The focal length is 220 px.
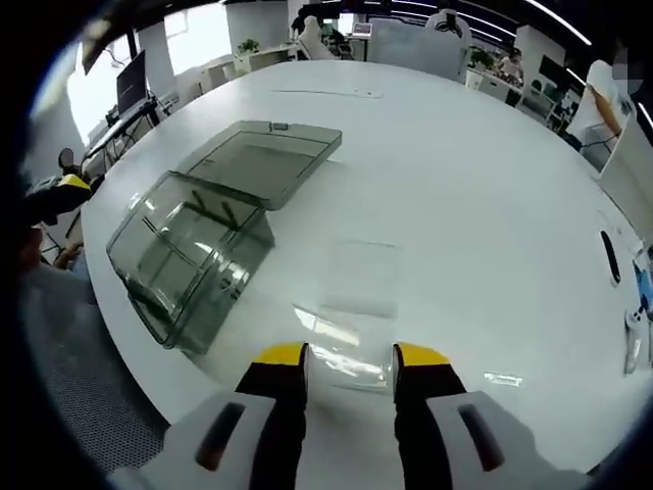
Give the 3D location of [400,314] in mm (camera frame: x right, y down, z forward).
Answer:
(40, 46, 143)

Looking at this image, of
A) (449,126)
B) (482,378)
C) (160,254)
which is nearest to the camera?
(482,378)

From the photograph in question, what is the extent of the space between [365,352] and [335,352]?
2.0cm

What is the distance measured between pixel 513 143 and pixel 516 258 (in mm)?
345

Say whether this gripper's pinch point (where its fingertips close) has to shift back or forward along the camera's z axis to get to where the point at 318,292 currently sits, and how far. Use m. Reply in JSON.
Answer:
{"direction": "forward", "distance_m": 0.025}

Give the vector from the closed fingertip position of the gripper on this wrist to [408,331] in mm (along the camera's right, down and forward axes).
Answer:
(33, 1, 9)

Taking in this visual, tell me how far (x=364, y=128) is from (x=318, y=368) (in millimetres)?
311

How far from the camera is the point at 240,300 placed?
148 mm

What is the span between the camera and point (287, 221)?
0.190 metres

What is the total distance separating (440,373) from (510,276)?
0.475 feet

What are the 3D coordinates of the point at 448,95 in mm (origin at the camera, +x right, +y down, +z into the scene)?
(307, -451, 457)

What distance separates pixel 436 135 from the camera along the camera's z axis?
0.943 feet

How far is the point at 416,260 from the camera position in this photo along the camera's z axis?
166 mm

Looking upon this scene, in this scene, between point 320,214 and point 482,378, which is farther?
point 320,214

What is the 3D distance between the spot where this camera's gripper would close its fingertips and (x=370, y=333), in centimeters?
1.2

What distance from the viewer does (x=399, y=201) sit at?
0.202 metres

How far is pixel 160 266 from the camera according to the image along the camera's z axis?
6.35 inches

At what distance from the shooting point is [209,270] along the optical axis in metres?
0.106

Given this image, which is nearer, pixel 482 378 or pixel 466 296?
pixel 482 378

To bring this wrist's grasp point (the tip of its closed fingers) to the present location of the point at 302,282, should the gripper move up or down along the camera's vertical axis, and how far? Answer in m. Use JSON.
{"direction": "up", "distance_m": 0.031}

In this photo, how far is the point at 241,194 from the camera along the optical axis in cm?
14.8

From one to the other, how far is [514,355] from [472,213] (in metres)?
0.146

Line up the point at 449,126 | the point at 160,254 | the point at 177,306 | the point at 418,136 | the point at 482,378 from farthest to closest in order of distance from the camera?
the point at 449,126 → the point at 418,136 → the point at 160,254 → the point at 177,306 → the point at 482,378

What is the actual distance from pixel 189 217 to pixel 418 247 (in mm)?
238

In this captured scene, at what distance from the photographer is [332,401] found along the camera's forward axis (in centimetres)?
11.2

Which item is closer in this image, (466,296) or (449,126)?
(466,296)

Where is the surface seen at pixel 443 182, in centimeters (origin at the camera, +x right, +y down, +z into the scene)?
(11.4, -7.7, 22.1)
